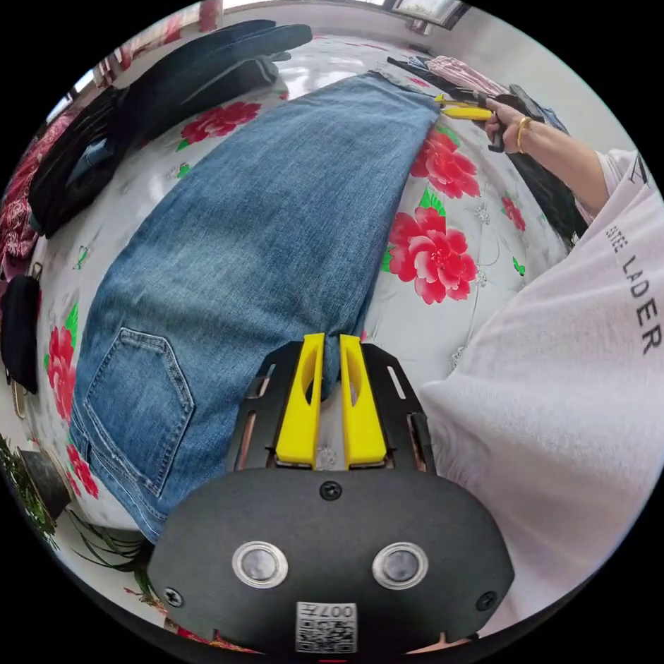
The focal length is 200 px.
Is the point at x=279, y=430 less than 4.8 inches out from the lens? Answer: yes
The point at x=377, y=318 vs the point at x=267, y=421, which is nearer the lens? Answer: the point at x=267, y=421
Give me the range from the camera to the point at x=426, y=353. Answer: 7.6 inches
